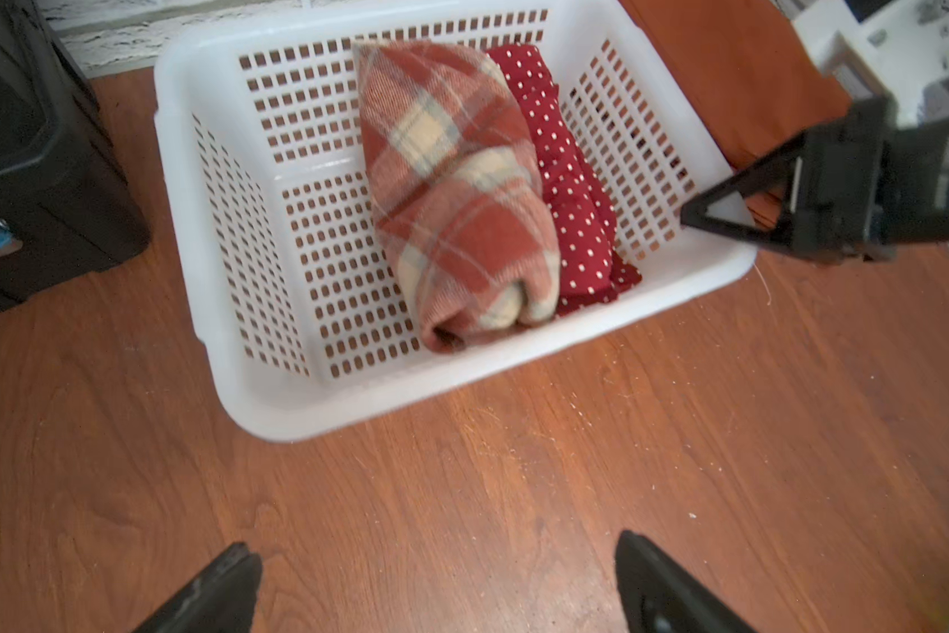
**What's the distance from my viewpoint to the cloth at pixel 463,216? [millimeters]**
Estimated at 223 millimeters.

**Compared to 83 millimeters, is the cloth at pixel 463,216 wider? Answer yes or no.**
Yes

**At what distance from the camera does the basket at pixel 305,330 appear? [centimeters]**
Roughly 30.3 centimeters from the viewpoint.

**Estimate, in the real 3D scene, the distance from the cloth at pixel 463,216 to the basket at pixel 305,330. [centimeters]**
Close to 15.9 centimeters.

